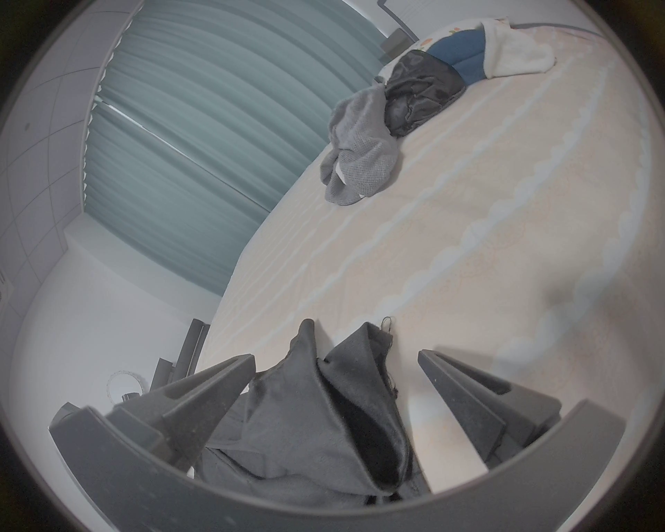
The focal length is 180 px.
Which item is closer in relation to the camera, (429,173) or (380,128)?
(429,173)

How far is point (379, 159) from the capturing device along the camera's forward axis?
0.709 ft

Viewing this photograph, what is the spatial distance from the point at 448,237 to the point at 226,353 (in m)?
0.537

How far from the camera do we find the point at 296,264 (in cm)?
32.7

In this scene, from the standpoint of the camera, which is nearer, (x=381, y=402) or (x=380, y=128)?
(x=381, y=402)

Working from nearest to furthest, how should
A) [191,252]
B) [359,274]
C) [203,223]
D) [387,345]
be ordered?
[387,345], [359,274], [203,223], [191,252]

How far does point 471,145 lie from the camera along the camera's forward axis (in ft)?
0.464

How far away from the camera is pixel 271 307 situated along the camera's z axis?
1.042ft

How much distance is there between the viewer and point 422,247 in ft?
0.460

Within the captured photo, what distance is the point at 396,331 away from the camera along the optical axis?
12.2 cm

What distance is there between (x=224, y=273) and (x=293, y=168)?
5.171 ft

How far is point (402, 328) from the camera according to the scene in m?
0.119

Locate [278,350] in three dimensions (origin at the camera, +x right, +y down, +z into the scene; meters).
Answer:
(-0.073, 0.116, 0.227)

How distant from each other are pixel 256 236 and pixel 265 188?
1.673 ft

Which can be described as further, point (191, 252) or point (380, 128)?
point (191, 252)

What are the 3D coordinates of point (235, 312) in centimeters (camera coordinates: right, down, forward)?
(-32.4, 15.6, 54.8)

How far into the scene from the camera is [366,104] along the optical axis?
0.738 ft

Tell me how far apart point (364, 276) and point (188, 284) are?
9.156 feet

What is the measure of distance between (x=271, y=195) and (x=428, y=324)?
1599 mm

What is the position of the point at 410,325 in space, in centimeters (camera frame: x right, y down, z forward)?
(5.5, 4.2, 11.6)

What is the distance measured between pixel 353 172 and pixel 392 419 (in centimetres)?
27.0

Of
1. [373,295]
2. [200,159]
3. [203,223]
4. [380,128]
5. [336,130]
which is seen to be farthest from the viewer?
[203,223]

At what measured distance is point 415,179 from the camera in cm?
19.0
